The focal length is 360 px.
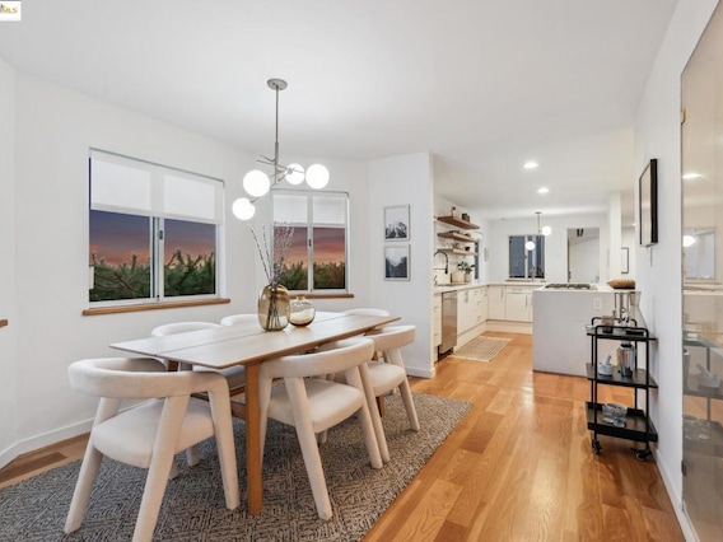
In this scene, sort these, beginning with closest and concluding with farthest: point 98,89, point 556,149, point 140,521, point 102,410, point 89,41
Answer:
point 140,521
point 102,410
point 89,41
point 98,89
point 556,149

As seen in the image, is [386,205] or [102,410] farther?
[386,205]

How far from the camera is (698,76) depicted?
4.58ft

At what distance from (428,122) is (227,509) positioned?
319cm

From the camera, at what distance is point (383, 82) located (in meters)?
2.57

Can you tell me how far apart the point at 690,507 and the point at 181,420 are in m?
2.22

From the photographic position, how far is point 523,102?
2865mm

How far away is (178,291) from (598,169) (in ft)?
17.1

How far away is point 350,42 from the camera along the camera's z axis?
2126 mm

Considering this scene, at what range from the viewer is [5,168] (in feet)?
7.75

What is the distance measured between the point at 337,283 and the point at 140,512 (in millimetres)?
3184

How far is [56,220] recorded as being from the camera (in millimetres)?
2647

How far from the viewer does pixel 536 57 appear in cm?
226

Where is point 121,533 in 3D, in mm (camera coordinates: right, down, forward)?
(-1083, 1188, 1659)

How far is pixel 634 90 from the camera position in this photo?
266 centimetres

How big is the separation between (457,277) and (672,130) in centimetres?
503

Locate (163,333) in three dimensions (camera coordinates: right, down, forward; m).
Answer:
(-1.38, 0.44, 2.55)

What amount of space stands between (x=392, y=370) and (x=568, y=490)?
120 cm

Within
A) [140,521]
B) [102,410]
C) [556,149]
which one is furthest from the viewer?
[556,149]

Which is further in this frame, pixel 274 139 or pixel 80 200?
pixel 274 139

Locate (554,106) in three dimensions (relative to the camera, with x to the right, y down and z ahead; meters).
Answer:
(1.56, -1.34, 2.93)

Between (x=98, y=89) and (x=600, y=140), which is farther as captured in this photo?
(x=600, y=140)

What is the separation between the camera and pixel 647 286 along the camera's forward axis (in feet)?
8.46
